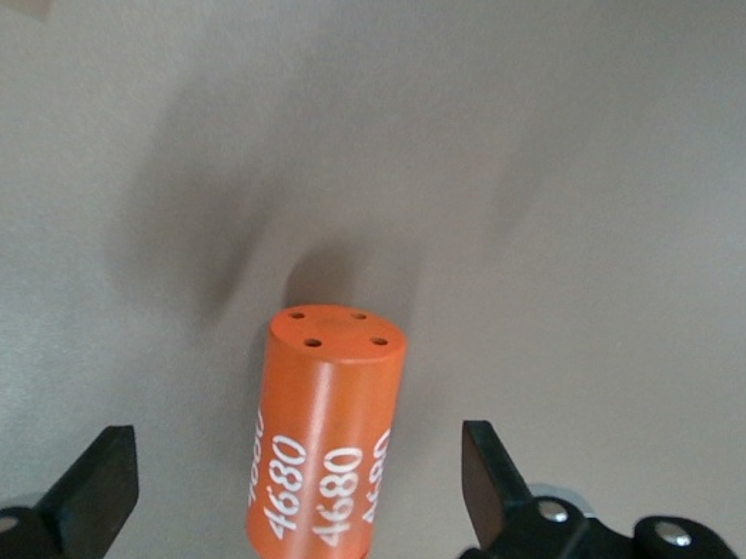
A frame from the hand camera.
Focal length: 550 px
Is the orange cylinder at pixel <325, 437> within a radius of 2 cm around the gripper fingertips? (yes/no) Yes.
